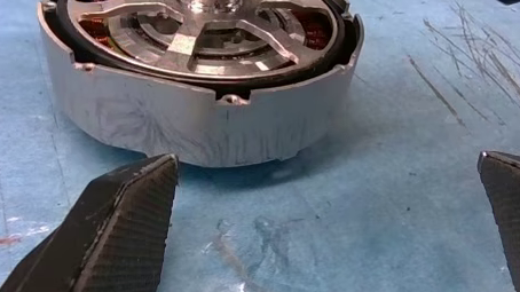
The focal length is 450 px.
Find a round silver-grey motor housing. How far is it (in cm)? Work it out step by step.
Pixel: (212, 70)
Endpoints: (41, 28), (346, 93)
Size in pixels = √((346 - 41)² + (93 - 28)²) = 312 px
True size ≈ 8.2 cm
Distance from the camera = focal length · true size / size in pixels = 450 · 8.2 / 312 = 11.8 cm
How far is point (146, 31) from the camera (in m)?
0.123
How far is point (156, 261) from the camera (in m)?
0.094
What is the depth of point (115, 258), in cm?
6.9
